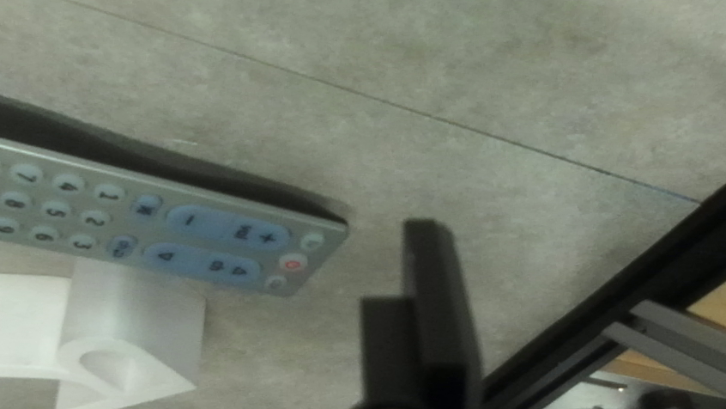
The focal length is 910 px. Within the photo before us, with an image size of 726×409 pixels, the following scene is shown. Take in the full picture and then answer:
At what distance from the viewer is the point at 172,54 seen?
27.0 cm

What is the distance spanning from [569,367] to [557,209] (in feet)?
0.306

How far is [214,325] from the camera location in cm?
39.4

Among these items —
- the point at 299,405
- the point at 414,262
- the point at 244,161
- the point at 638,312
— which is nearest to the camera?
the point at 414,262

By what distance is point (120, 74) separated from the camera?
0.277 meters

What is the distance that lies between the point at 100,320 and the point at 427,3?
0.161 metres

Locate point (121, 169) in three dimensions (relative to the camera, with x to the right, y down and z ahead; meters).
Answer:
(-0.072, -0.010, 0.277)

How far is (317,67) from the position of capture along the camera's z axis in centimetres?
27.5

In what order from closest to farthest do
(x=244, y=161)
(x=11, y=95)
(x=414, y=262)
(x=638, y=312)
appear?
(x=414, y=262), (x=11, y=95), (x=244, y=161), (x=638, y=312)

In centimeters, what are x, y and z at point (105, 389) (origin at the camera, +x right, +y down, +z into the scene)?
(-9.8, 7.1, 35.2)

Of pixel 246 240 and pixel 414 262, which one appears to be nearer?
pixel 414 262

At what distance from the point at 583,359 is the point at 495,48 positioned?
0.169 metres

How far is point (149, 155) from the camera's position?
0.981 feet

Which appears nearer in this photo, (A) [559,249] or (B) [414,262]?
(B) [414,262]

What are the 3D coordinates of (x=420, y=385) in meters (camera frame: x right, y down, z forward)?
(0.007, 0.023, 0.116)

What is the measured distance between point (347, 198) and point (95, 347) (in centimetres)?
10.3

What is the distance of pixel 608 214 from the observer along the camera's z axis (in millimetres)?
335

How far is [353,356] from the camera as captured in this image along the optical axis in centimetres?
41.7

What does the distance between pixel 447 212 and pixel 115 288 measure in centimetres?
12.3

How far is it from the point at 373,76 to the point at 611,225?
0.117 metres

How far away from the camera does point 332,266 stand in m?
0.358

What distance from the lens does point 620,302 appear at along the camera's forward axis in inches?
14.14
